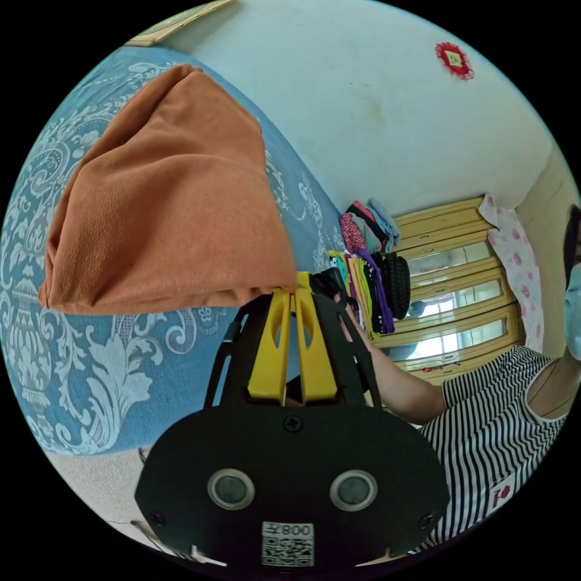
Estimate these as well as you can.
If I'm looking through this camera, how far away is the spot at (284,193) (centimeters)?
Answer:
About 50.4 centimeters.
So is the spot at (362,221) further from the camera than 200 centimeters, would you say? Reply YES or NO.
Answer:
NO.
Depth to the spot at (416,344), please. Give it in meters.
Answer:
Looks like 1.351 meters.
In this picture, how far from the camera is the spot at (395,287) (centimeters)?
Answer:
The spot at (395,287) sits about 91.0 centimeters away.
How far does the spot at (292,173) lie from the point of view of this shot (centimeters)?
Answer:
About 61.3 centimeters.
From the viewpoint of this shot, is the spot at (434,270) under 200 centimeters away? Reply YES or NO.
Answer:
YES.
